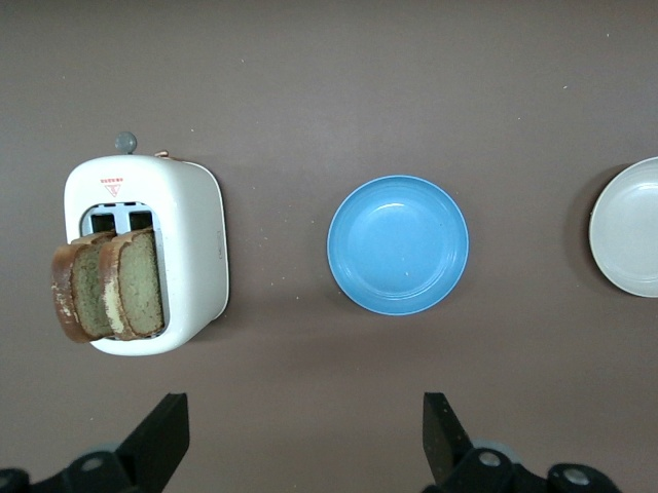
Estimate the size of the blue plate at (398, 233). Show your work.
Actual size ≈ 19.8 cm
Edges: (327, 245), (468, 245)
Apparent size = 468 − 327 = 141 px
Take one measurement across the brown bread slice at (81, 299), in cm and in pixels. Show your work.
Actual size ≈ 10.2 cm
Edges: (81, 341), (83, 236)
Apparent size = √((83 − 81)² + (341 − 236)²) = 105 px
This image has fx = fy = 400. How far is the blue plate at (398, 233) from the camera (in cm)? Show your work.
Distance from the camera = focal length × actual size / apparent size = 400 × 19.8 / 141 = 56.2 cm
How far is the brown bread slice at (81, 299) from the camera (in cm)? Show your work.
Distance from the camera = focal length × actual size / apparent size = 400 × 10.2 / 105 = 38.9 cm
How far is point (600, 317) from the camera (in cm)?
59.0
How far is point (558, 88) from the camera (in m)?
0.552
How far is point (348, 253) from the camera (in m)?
0.577
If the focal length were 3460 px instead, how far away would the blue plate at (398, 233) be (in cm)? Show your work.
Distance from the camera = focal length × actual size / apparent size = 3460 × 19.8 / 141 = 485.9 cm
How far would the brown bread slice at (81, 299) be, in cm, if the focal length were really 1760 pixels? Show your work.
Distance from the camera = focal length × actual size / apparent size = 1760 × 10.2 / 105 = 171.0 cm
